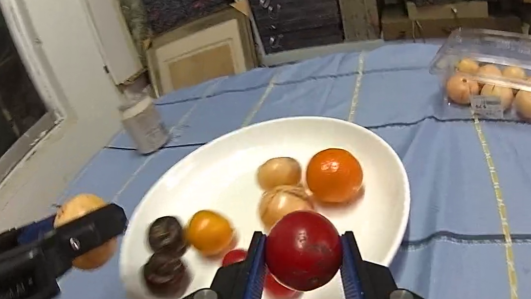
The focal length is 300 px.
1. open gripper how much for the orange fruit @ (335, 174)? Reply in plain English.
I'd put it at 0.046 m.
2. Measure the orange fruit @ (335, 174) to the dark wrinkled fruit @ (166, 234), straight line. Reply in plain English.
Somewhere around 0.157 m.
